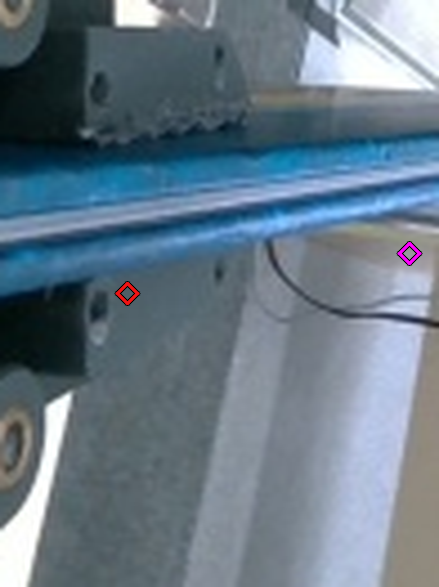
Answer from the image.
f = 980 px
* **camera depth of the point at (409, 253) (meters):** 1.69
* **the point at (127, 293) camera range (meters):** 0.08
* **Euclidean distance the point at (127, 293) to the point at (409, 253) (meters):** 1.64
